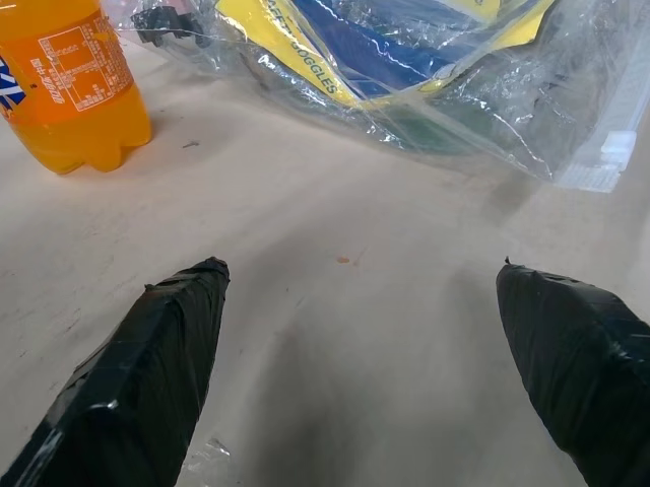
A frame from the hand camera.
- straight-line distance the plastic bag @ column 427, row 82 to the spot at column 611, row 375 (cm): 15.2
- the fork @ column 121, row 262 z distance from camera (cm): Not in view.
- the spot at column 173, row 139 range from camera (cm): 20.7
